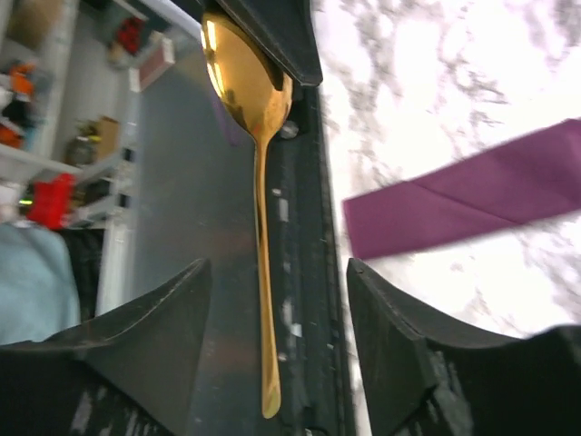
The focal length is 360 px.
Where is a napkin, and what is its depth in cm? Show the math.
Pixel: (472, 191)
Endpoints: (458, 161), (483, 234)
Span in the image = sqrt((483 - 458)**2 + (234 - 161)**2) = 77 px
Real span ~ 8.5 cm
Distance = focal length * real span / span in the image = 360 * 8.5 / 77 = 39.7 cm
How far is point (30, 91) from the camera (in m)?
1.77
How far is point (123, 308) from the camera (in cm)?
9.5
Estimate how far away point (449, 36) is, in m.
0.44
